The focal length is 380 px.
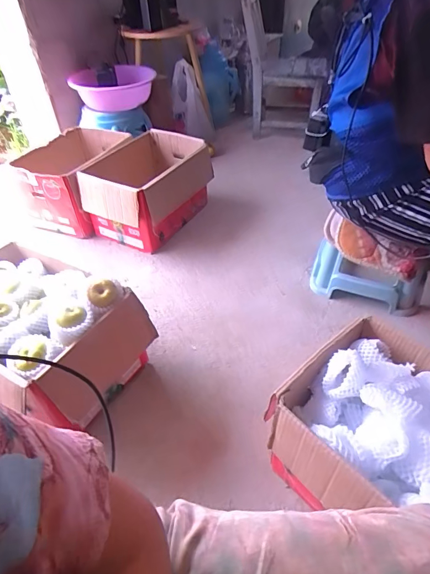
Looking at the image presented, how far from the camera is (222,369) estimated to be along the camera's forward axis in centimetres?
94.6

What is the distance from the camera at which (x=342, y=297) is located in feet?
3.533

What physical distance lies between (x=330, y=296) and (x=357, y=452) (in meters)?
0.589

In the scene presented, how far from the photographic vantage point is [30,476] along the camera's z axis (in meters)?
0.205

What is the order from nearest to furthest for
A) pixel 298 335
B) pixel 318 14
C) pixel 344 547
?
1. pixel 344 547
2. pixel 298 335
3. pixel 318 14

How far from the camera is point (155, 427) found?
2.837 ft

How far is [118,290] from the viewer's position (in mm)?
780

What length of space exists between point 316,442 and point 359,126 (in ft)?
2.020

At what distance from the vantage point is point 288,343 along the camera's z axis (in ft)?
3.280

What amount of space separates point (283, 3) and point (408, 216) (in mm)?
2034

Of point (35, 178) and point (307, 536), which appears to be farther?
point (35, 178)

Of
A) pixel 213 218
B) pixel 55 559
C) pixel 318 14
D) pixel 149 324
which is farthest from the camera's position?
pixel 318 14

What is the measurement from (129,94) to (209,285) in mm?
797

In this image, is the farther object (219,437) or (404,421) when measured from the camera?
(219,437)

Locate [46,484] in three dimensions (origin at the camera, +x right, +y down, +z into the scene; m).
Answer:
(-0.095, 0.111, 0.214)

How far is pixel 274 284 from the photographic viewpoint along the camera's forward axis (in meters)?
1.157

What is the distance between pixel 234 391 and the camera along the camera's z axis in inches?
35.50

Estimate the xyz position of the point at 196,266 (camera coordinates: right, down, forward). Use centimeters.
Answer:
(-6.0, -6.6, 123.6)

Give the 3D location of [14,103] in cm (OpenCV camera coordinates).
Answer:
(-88.8, -81.5, 168.3)

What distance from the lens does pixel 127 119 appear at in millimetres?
1499

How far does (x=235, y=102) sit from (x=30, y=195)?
1.234 metres

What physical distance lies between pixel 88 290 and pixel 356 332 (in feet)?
1.721

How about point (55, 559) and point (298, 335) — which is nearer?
point (55, 559)
